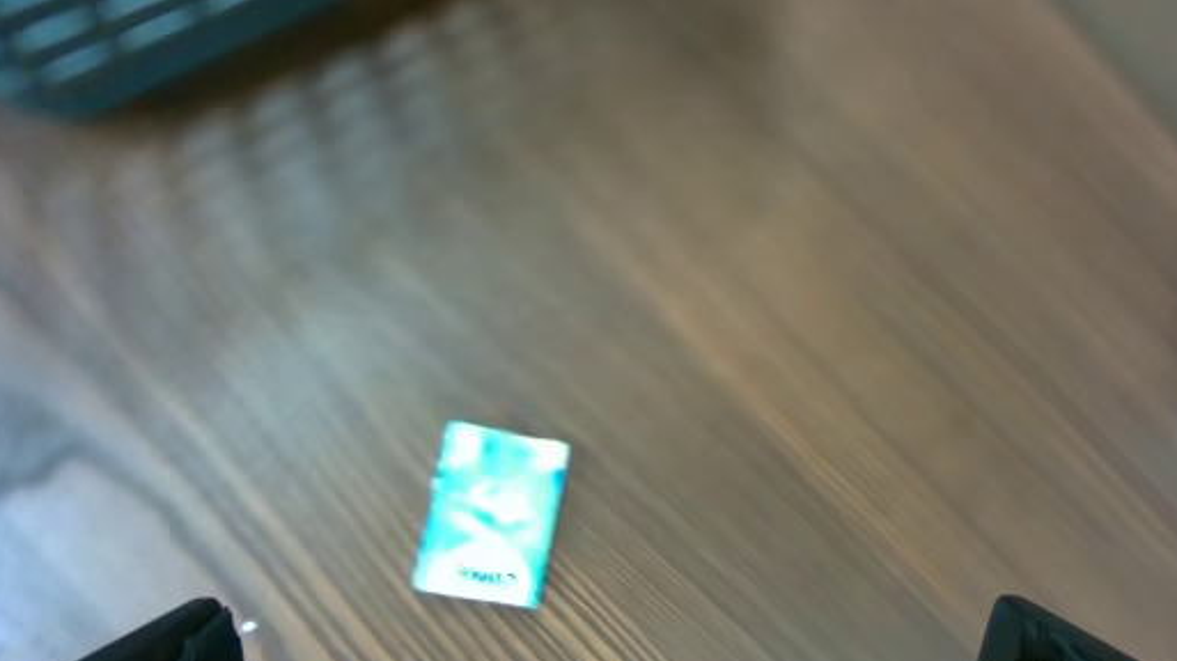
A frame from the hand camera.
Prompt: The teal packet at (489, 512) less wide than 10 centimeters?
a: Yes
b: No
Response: a

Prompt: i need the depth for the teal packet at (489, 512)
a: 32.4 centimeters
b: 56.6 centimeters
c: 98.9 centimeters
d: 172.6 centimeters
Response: a

